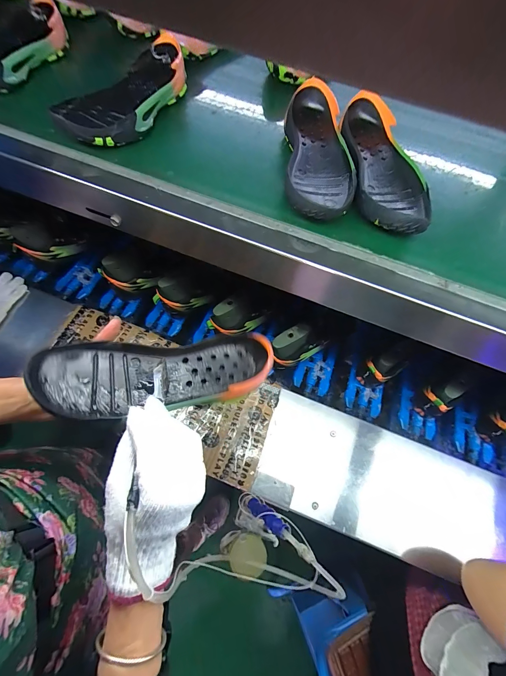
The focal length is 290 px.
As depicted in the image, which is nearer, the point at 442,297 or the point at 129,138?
the point at 442,297

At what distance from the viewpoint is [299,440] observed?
0.664m

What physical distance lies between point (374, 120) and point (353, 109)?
0.135ft

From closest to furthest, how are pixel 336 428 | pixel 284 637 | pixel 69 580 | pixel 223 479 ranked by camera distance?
1. pixel 69 580
2. pixel 223 479
3. pixel 336 428
4. pixel 284 637

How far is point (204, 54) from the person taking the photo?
22.72 inches

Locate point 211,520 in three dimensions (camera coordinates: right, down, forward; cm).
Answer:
(-16.1, 70.3, 112.8)

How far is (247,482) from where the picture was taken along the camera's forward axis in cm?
61.0

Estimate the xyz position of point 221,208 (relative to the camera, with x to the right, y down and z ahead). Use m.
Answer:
(-0.046, -0.191, 0.431)

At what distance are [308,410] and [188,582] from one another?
0.961 meters

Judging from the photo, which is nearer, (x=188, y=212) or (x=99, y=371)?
(x=99, y=371)

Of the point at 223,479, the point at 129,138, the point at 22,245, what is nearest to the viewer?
the point at 129,138

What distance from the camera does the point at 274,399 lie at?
69.1 centimetres

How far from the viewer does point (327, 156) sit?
0.463 m

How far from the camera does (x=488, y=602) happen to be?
0.446 m

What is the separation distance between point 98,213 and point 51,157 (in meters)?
0.101

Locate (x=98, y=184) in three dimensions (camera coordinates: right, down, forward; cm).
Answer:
(-22.2, -22.0, 42.1)

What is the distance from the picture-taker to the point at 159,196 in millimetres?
426

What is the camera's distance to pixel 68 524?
361 millimetres

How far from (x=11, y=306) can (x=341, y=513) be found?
0.913 metres

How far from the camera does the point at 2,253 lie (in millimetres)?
834

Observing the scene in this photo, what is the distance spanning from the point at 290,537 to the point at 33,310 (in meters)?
0.803

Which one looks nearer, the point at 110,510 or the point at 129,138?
the point at 110,510

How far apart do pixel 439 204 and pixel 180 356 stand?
46.2 cm
